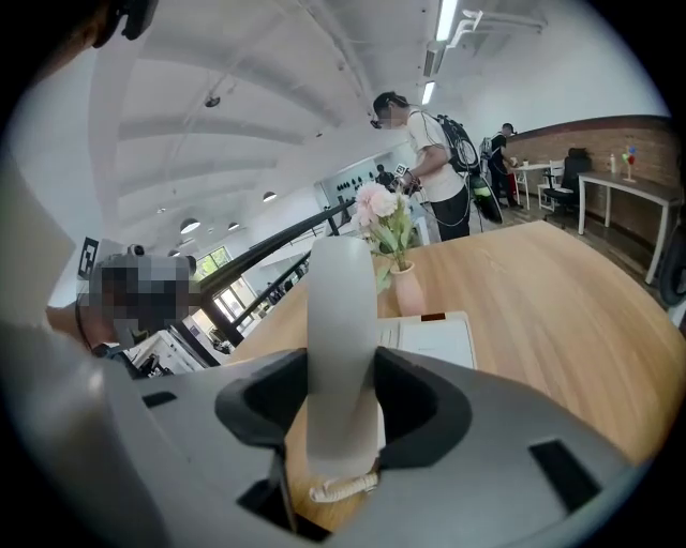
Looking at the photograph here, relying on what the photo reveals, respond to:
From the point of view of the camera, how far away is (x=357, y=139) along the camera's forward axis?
4679 millimetres

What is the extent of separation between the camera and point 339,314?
9.2 centimetres

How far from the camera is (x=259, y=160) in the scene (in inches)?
182.97

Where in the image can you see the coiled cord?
(344, 488)

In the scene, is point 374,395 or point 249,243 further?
point 249,243

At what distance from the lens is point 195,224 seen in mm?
2928

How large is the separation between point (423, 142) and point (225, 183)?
646.0cm

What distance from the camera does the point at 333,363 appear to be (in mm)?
86

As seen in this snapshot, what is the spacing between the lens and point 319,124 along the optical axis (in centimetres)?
415.9

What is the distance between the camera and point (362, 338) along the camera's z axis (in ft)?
0.299

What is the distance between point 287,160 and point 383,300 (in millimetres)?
6987

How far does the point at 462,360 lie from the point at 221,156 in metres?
5.636

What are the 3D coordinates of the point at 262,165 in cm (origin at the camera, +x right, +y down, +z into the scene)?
(-299.1, -391.7, 505.6)

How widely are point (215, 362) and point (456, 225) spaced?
149.6 cm

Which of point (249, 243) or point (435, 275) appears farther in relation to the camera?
point (249, 243)

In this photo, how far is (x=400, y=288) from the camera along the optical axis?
304 mm

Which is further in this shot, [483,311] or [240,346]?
[240,346]

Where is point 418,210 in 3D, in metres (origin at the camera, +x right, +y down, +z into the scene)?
(0.651, -0.516, 1.270)
